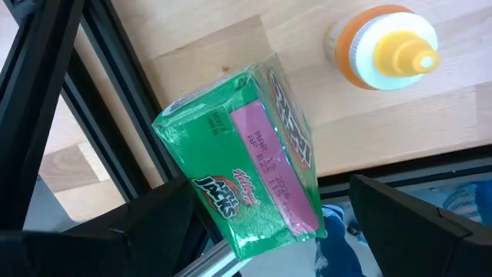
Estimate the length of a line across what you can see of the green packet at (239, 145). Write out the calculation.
True size ≈ 6.8 cm
Edge pixels: (211, 85), (286, 244)
Apparent size = √((286 − 211)² + (244 − 85)²) = 176 px
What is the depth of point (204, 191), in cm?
9.5
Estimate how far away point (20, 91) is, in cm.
12.2
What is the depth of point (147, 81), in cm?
21.5
